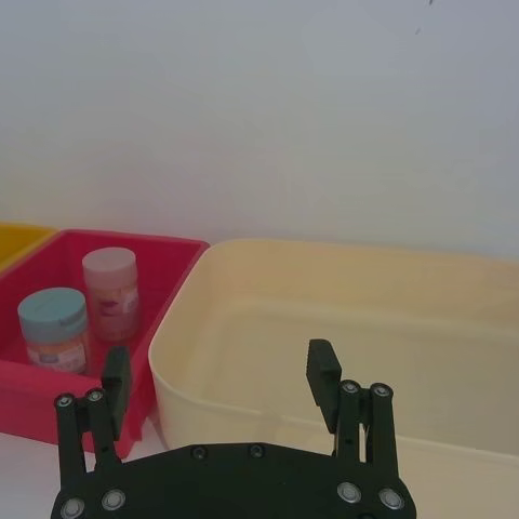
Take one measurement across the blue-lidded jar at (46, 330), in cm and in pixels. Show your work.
Actual size ≈ 4.6 cm
Edge pixels: (22, 332), (85, 329)
Size in the image = √((85 − 22)² + (332 − 329)²) = 63 px
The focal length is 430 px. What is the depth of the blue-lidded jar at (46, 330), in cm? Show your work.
Distance from the camera = focal length × actual size ÷ size in the image = 430 × 4.6 ÷ 63 = 31.4 cm
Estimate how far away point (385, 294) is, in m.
0.445
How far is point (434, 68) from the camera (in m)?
0.402
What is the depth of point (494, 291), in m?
0.416
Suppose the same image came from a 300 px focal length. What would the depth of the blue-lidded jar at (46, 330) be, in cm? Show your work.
Distance from the camera = focal length × actual size ÷ size in the image = 300 × 4.6 ÷ 63 = 21.9 cm
